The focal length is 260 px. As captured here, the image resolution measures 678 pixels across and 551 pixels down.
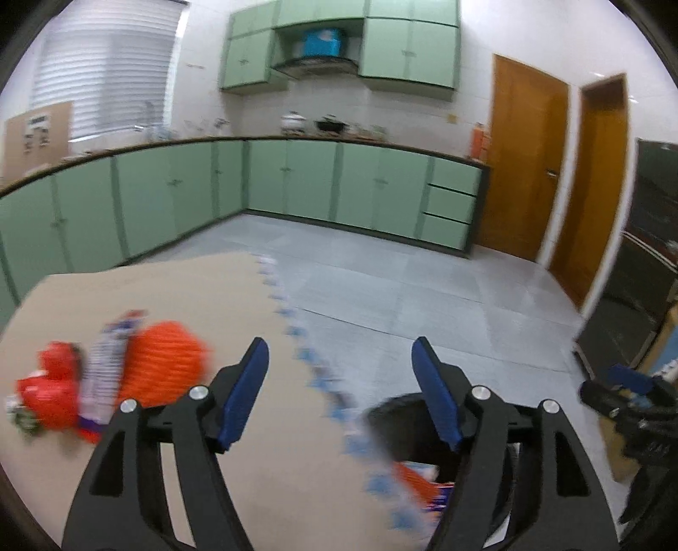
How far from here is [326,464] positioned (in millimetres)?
154

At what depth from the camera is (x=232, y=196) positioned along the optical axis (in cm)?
219.9

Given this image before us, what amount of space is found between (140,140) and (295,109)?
162.8cm

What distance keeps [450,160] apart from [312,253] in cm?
122.4

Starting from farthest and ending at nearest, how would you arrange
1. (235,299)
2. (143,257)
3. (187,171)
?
(187,171), (143,257), (235,299)

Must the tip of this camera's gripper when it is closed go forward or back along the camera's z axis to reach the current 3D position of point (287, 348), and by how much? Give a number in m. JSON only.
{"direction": "forward", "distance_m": 0.125}

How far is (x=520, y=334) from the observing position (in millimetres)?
1117

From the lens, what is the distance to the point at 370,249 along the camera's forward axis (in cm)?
186.6

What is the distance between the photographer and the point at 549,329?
1.17m

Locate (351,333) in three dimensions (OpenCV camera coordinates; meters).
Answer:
(0.041, 0.226, 1.055)

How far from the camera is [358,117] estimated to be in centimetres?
219.4

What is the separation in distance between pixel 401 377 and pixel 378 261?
970mm

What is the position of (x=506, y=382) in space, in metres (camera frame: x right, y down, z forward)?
(0.668, 0.420, 0.835)

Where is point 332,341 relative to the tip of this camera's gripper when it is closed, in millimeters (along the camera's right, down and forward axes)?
(-33, 213, 874)

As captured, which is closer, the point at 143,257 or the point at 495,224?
the point at 143,257

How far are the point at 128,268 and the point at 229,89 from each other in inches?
107.15

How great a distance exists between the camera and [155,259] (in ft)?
4.70

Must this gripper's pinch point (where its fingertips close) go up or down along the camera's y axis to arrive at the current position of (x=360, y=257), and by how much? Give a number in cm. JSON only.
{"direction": "up", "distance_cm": 17.8}

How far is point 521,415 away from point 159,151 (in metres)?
1.96

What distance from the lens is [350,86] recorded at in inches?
81.51

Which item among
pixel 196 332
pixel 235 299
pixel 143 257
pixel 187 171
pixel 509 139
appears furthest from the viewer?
pixel 509 139

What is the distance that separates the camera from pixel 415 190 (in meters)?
1.86

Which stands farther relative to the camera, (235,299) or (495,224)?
(495,224)

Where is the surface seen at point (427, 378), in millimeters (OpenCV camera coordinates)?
(33, 39, 91)

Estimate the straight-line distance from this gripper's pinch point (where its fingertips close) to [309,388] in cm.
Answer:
11.0

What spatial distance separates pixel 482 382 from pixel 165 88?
9.880ft

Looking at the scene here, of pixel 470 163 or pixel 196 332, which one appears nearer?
pixel 196 332
